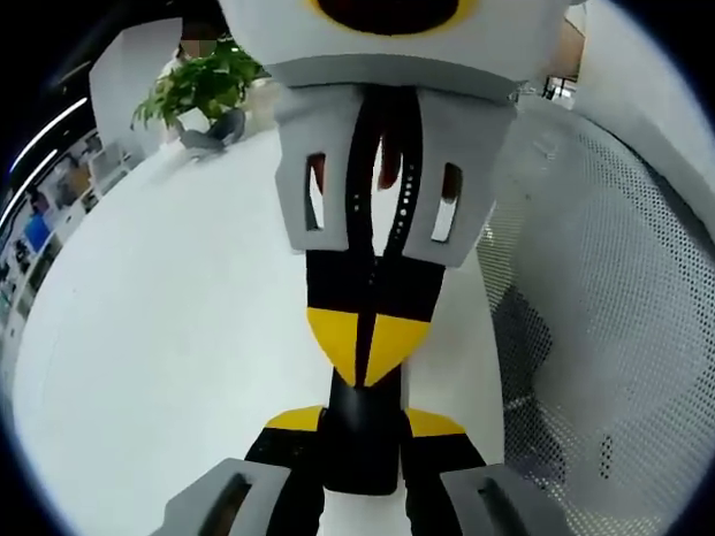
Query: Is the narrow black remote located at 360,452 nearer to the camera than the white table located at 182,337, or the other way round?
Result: the narrow black remote
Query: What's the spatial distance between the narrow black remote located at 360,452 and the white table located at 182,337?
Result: 16.3 centimetres
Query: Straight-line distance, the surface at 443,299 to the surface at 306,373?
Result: 11.1 centimetres
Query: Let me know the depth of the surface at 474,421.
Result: 11.4 centimetres
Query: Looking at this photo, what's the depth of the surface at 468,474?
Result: 4.6 centimetres
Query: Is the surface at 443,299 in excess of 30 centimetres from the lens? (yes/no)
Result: no
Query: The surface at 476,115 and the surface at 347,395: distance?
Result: 14.3 centimetres
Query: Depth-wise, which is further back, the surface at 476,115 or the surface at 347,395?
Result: the surface at 347,395
